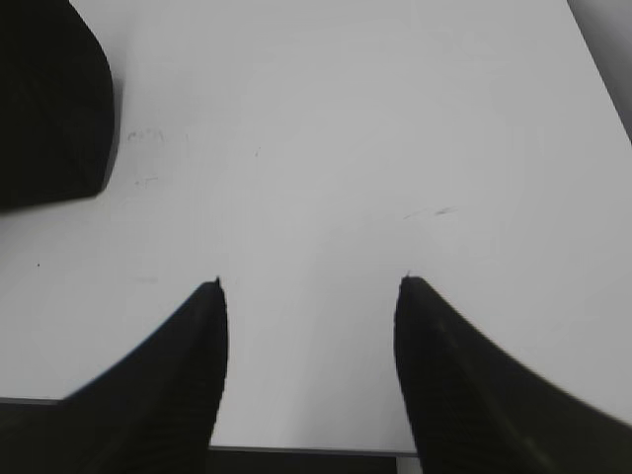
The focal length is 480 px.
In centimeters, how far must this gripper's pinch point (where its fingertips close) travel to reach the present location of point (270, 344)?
22.5

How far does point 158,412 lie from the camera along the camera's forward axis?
7.0 centimetres

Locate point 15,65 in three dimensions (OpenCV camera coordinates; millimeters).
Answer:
(-199, -101, 320)

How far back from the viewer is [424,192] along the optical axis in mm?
405

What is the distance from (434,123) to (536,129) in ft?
0.30

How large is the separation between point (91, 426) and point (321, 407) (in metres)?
0.27

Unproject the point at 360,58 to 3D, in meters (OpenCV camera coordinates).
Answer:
(0.044, -0.166, 0.502)

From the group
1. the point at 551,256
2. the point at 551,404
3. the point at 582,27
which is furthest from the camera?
the point at 582,27

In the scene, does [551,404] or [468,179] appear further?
[468,179]

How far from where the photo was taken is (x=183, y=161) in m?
0.43

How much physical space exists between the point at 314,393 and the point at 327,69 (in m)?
0.32

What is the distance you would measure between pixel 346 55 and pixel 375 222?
0.21 meters

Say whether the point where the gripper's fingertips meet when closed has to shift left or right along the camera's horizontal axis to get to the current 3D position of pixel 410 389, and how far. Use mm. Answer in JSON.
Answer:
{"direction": "right", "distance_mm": 22}

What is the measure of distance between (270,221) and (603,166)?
285 millimetres

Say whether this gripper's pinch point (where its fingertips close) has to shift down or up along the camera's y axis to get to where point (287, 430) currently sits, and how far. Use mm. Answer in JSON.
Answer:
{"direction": "down", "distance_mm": 106}

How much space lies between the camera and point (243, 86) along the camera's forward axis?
0.48 m

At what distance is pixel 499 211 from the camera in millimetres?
391

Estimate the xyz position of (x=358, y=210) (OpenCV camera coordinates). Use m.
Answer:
(0.033, -0.007, 0.396)

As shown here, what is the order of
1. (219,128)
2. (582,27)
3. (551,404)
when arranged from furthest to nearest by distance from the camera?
(582,27) → (219,128) → (551,404)

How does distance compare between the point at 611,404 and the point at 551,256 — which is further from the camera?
the point at 551,256

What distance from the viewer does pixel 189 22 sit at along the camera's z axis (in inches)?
21.47

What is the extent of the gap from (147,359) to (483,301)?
0.30 meters

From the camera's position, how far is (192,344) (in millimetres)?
89

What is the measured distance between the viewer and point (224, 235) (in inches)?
15.25

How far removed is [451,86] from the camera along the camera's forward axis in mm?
474

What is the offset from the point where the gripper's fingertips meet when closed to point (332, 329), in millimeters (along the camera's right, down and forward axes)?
(11, 52, 219)
